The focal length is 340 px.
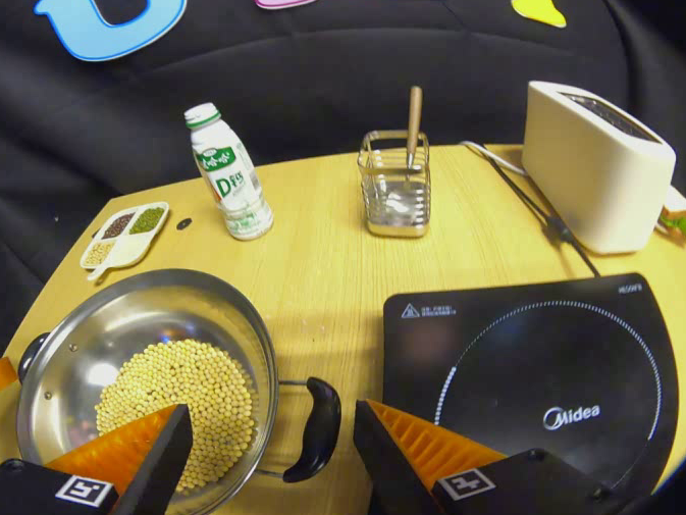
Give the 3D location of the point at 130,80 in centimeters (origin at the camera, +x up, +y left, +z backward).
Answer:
(42.0, 39.5, -46.0)

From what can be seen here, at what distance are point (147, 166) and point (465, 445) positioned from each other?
30.08 inches

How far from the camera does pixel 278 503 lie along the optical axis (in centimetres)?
18.7

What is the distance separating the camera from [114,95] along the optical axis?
46.6cm

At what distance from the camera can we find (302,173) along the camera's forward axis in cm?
55.4

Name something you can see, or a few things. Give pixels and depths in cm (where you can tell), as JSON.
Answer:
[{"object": "white plastic drink bottle", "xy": [229, 173], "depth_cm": 35.1}, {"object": "wooden stick", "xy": [414, 129], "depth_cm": 37.3}, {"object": "black induction cooktop", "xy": [533, 372], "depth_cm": 19.3}, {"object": "white toaster", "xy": [593, 166]}, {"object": "sandwich", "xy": [680, 221]}]

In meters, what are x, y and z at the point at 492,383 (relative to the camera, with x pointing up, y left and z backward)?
(-0.095, -0.110, -0.195)

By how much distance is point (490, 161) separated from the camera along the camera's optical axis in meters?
0.497

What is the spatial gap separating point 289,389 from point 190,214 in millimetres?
391

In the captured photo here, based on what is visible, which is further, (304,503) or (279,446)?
(279,446)

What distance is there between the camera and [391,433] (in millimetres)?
113

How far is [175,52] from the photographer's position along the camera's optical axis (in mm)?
456

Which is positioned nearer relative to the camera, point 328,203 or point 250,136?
point 328,203

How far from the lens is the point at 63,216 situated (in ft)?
1.882

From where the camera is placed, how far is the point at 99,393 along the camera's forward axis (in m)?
0.243

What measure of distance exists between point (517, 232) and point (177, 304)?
0.404 m

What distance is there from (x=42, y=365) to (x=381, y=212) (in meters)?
0.427
